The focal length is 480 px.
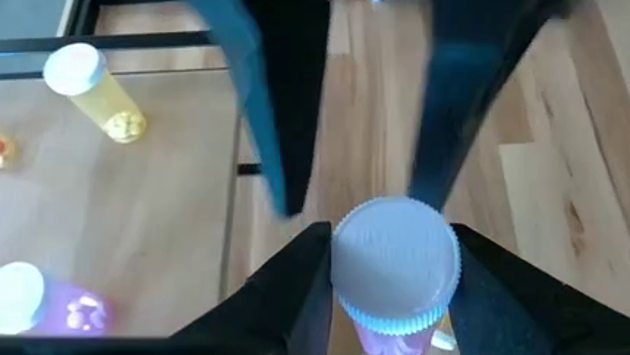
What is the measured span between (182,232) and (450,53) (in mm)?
180

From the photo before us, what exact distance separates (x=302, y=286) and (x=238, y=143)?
216 mm

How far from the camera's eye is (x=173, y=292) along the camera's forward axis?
0.25m

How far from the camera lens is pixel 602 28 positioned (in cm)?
45.0

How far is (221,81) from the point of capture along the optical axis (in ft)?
0.98

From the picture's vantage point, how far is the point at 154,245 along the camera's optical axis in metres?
0.26

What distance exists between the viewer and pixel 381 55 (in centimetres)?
46.9

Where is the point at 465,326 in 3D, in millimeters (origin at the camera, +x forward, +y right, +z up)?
(88, 28, -28)

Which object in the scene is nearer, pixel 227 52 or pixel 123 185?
pixel 227 52

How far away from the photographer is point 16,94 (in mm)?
311

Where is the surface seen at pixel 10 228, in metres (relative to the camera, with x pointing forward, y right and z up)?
(0.274, -0.166, -0.028)

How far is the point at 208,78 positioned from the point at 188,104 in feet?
0.07

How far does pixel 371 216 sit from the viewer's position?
0.10 m

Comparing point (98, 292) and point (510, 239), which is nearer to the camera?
point (98, 292)

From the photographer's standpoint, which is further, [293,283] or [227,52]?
[227,52]

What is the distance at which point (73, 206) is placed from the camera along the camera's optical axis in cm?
27.4

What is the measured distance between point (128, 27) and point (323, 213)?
0.30 metres

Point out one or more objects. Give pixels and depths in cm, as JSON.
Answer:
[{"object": "white cap", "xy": [393, 253], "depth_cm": 9.3}]
